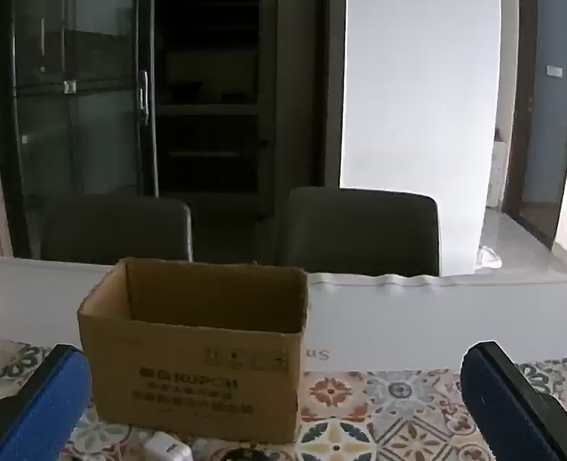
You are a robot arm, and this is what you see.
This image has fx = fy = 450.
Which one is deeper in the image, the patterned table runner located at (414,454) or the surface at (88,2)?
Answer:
surface at (88,2)
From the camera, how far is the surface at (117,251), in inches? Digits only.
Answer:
35.9
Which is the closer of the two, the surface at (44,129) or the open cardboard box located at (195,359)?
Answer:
open cardboard box located at (195,359)
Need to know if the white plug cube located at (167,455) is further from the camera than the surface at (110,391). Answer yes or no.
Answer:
No.
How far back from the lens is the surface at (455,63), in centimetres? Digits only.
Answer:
148.4
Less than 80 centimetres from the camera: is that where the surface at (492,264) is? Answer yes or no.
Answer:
No.
